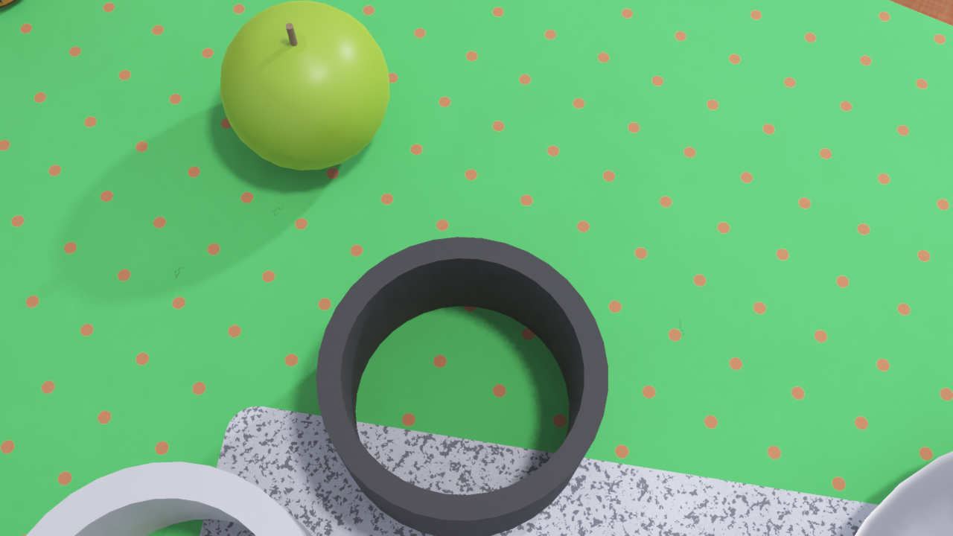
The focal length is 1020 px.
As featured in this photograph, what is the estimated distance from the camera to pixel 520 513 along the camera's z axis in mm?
314

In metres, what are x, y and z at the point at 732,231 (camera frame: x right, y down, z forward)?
(0.098, -0.014, 0.389)

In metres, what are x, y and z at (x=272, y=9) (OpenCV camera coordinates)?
(-0.073, -0.092, 0.362)

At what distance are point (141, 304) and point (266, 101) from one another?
0.298 feet

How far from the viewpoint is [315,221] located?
38.8 cm

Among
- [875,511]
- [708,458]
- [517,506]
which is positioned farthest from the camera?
[708,458]

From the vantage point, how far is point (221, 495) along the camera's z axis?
0.303 meters

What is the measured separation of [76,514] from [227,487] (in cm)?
4.4

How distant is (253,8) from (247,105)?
0.286 ft

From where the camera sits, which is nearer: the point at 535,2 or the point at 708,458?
the point at 708,458

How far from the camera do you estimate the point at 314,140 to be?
356 millimetres

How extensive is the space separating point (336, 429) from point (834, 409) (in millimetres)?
179

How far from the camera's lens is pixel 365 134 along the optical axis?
36.9 cm

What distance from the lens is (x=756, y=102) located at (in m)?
0.409

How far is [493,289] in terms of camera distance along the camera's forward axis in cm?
35.5

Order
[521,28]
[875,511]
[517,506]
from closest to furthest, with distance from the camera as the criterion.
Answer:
[517,506] < [875,511] < [521,28]

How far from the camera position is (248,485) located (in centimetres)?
30.5

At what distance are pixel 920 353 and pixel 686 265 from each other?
9.0cm

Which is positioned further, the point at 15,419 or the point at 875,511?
the point at 15,419

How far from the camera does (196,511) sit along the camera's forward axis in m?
0.329

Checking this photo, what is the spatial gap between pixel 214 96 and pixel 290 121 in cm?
7.2

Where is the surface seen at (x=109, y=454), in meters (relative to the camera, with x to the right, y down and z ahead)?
(-0.128, 0.065, 0.355)
